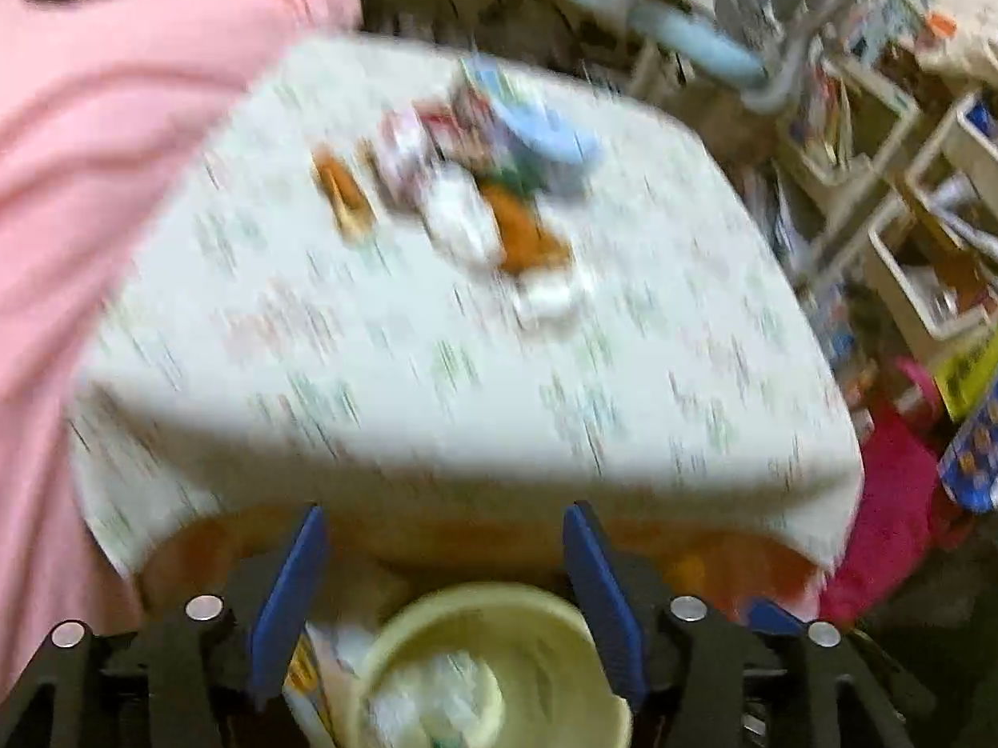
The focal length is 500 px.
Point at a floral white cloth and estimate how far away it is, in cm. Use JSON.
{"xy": [265, 359], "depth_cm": 20.9}
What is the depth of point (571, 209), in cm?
33.9
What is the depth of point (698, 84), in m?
0.901
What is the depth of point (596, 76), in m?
1.337
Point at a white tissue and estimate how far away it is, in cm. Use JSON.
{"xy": [455, 214], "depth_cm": 27.4}
